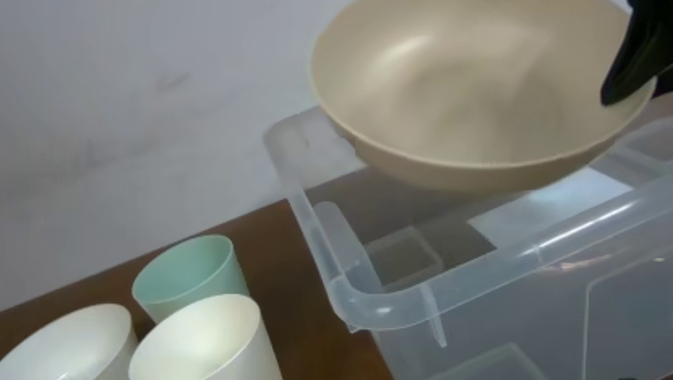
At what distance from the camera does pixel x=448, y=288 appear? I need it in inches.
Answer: 7.2 inches.
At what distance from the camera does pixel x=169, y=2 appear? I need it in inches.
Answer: 21.4 inches.
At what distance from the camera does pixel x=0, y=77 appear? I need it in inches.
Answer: 21.1 inches.
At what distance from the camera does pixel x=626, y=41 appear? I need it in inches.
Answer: 10.9 inches.
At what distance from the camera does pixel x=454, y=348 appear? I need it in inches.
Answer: 8.0 inches.
